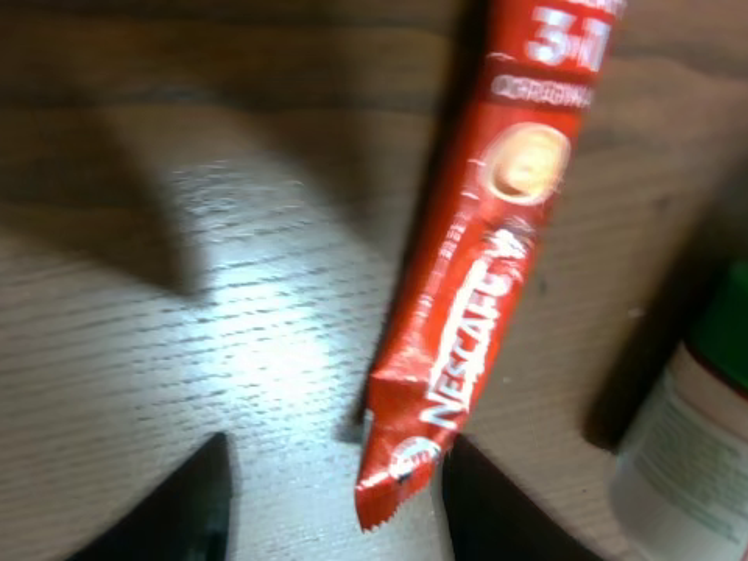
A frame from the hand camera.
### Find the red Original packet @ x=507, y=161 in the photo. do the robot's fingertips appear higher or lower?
lower

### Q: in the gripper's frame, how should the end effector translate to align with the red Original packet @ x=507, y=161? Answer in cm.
right 3.6 centimeters / up 4.9 centimeters

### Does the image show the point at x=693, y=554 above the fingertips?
no

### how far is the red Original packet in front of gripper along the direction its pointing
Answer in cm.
3.0 centimeters

